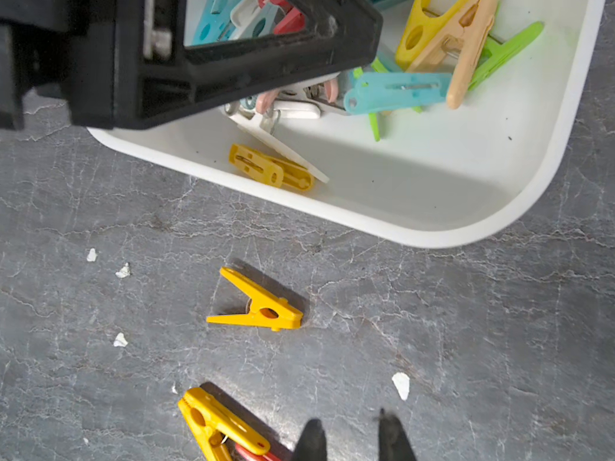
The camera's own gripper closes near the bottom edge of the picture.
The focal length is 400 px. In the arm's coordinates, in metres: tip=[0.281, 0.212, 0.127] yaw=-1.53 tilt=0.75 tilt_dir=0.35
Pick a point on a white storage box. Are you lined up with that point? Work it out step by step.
White storage box: at (431, 188)
Spot straight below the gripper: (408, 380)
Offset right in the picture ~ 0.016 m
Offset up in the picture ~ 0.092 m
Picture right, in the arm's axes = (cos(yaw), sin(yaw)) = (cos(-1.53), sin(-1.53)) = (0.041, -0.999)
Picture up, in the arm's axes = (-sin(yaw), cos(yaw)) = (0.999, 0.041)
Move = offset right * picture right + offset up * picture up = 0.016 * (0.041, -0.999) + 0.092 * (0.999, 0.041) = (0.093, -0.012) m
New position = tip + move = (0.281, 0.212) + (0.093, -0.012) = (0.374, 0.200) m
Distance to move = sqrt(0.093**2 + (-0.012)**2) = 0.094 m
Lined up (within 0.02 m)? 0.094 >= 0.02, so no
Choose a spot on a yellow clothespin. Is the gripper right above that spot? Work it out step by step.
Yellow clothespin: at (270, 313)
Spot straight below the gripper: (408, 380)
Offset right in the picture ~ -0.076 m
Offset up in the picture ~ 0.031 m
Picture right, in the arm's axes = (cos(yaw), sin(yaw)) = (cos(-1.53), sin(-1.53)) = (0.041, -0.999)
Picture up, in the arm's axes = (-sin(yaw), cos(yaw)) = (0.999, 0.041)
Move = offset right * picture right + offset up * picture up = -0.076 * (0.041, -0.999) + 0.031 * (0.999, 0.041) = (0.028, 0.077) m
New position = tip + move = (0.281, 0.212) + (0.028, 0.077) = (0.309, 0.289) m
Distance to move = sqrt(0.028**2 + 0.077**2) = 0.082 m
Lined up (within 0.02 m)? 0.082 >= 0.02, so no
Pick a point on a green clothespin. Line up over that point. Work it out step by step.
Green clothespin: at (498, 53)
Spot straight below the gripper: (408, 380)
Offset right in the picture ~ 0.054 m
Offset up in the picture ~ 0.156 m
Picture right, in the arm's axes = (cos(yaw), sin(yaw)) = (cos(-1.53), sin(-1.53)) = (0.041, -0.999)
Picture up, in the arm's axes = (-sin(yaw), cos(yaw)) = (0.999, 0.041)
Move = offset right * picture right + offset up * picture up = 0.054 * (0.041, -0.999) + 0.156 * (0.999, 0.041) = (0.158, -0.048) m
New position = tip + move = (0.281, 0.212) + (0.158, -0.048) = (0.439, 0.164) m
Distance to move = sqrt(0.158**2 + (-0.048)**2) = 0.165 m
Lined up before the move (within 0.02 m)? 0.165 >= 0.02, so no
